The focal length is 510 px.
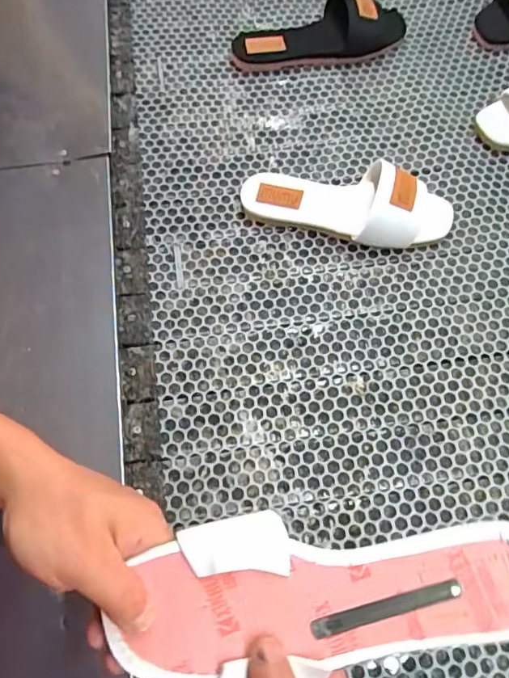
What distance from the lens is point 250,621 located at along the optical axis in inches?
11.24

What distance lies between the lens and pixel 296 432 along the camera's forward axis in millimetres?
524

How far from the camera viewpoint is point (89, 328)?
0.55 m

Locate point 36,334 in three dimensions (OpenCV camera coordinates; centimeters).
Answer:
(-23.3, -0.4, 54.7)

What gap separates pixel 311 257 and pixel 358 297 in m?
0.08

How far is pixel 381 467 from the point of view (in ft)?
1.65

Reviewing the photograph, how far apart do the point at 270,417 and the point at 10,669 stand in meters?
0.32

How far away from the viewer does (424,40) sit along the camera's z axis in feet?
2.56

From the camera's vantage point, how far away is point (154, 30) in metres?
0.80

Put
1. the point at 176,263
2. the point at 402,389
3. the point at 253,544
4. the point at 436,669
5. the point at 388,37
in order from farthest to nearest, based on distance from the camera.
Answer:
the point at 388,37
the point at 176,263
the point at 402,389
the point at 436,669
the point at 253,544

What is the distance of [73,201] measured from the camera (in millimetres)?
625

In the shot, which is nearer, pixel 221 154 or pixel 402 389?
pixel 402 389

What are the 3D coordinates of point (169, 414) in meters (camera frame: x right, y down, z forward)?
(-0.089, 0.082, 0.532)

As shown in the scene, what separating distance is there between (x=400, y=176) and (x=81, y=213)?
1.250 feet

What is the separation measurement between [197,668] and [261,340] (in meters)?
0.35

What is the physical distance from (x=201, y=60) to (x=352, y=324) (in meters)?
0.47

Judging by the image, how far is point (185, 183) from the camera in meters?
0.66

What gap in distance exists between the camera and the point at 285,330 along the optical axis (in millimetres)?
577

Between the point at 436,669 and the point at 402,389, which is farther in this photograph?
the point at 402,389

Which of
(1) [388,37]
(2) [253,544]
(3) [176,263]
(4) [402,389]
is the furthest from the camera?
(1) [388,37]

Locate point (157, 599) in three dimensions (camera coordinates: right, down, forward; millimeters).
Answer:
(-56, 152, 287)

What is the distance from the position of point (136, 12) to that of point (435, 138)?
0.50 m

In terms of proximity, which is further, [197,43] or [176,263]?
[197,43]
